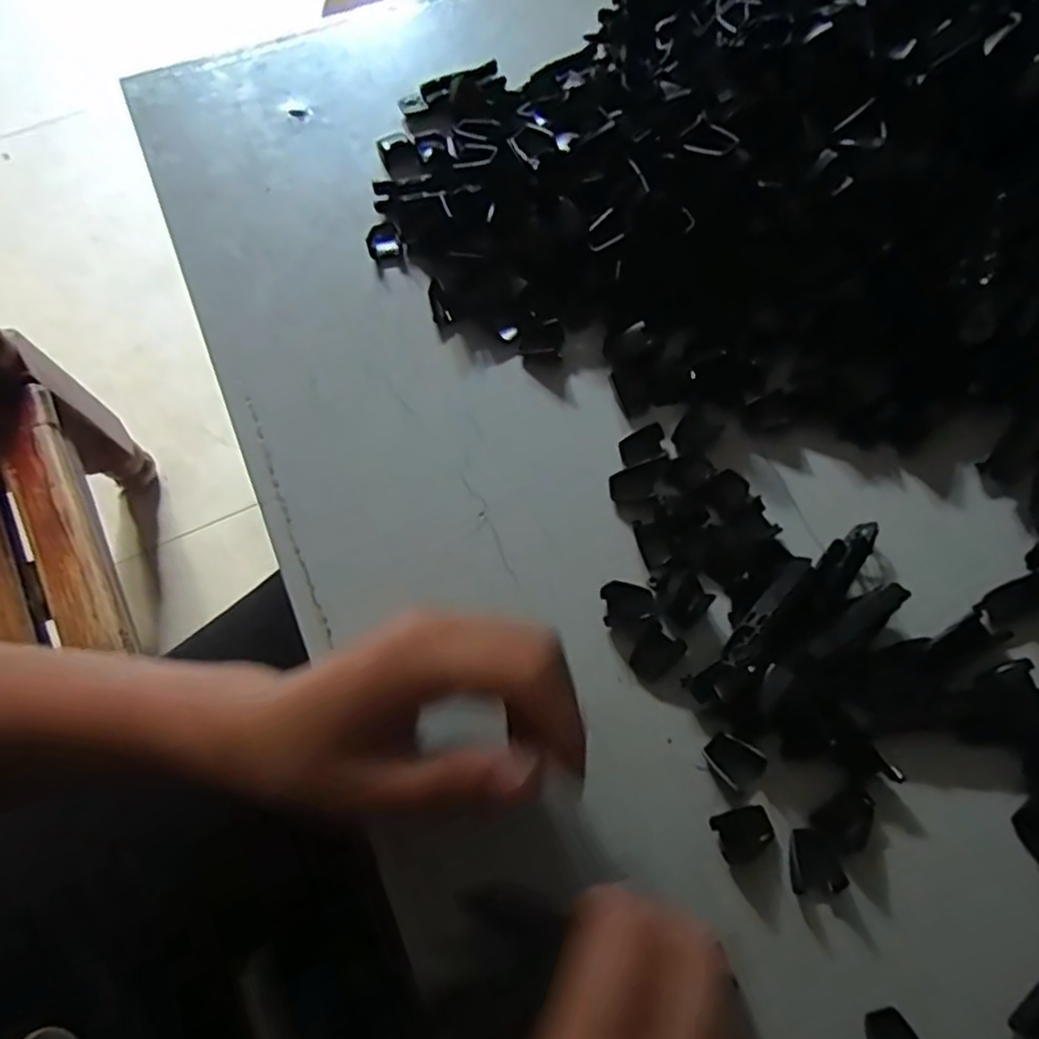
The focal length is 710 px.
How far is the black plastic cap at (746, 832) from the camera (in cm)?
28.2
